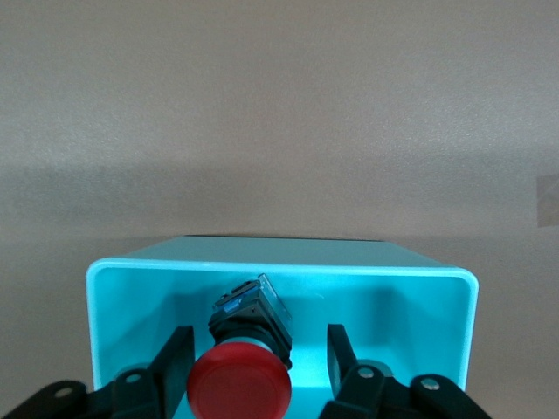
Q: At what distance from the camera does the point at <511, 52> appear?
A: It's 17.8 cm away.
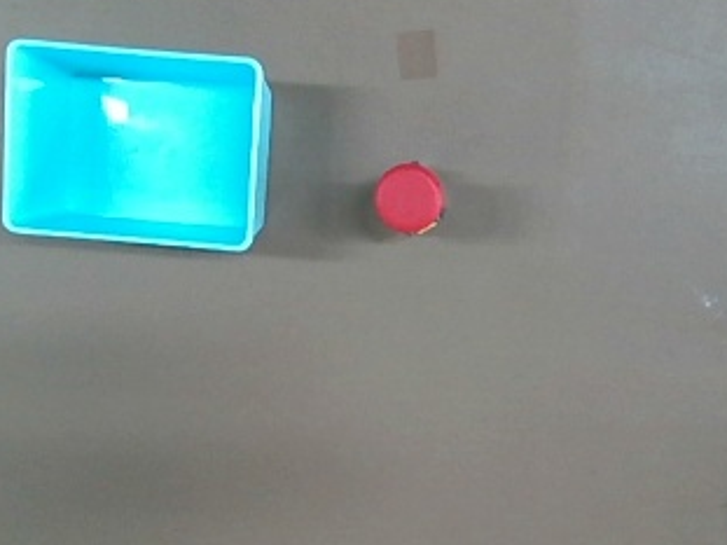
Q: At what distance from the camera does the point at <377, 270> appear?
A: It's 59.2 cm away.
